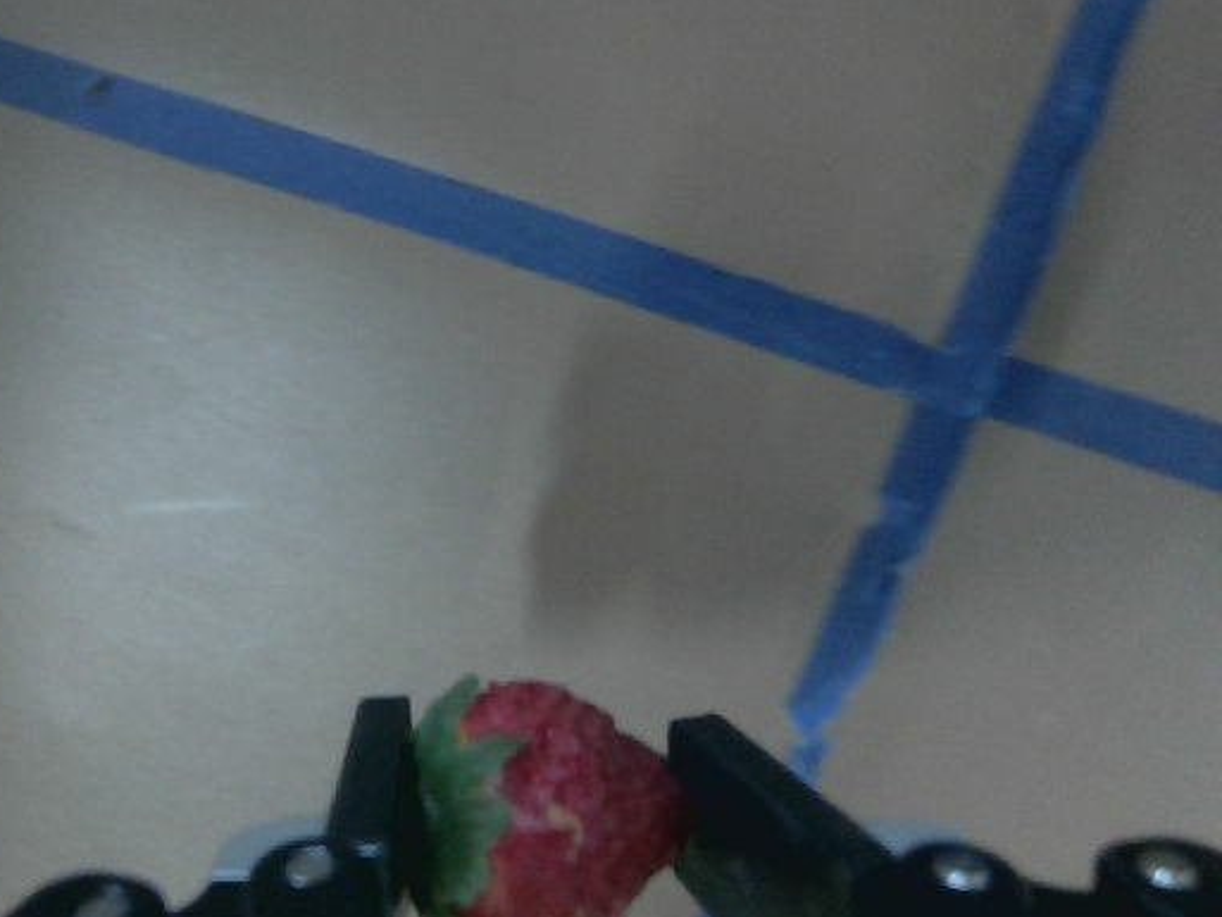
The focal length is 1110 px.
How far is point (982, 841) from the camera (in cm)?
18.1
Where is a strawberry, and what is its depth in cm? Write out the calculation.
Location: (551, 813)
Edge pixels: (422, 805), (682, 805)
Span in the image = 682 - 422 = 260 px
Physical span ≈ 3.2 cm
Depth = focal length × physical span / span in the image = 1110 × 3.2 / 260 = 13.7 cm
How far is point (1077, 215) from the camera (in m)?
0.16
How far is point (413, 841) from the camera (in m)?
0.14
